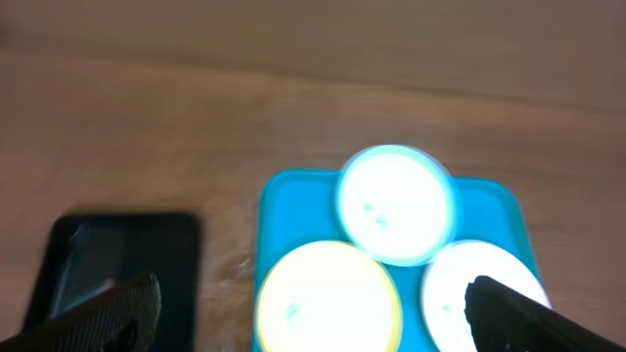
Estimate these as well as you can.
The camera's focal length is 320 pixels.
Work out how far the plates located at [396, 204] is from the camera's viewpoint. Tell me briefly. Depth: 501 millimetres.
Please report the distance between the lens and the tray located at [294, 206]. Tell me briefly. That's 485 millimetres.
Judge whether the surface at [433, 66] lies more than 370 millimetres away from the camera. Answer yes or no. yes
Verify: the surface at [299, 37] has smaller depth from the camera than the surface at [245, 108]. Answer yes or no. no
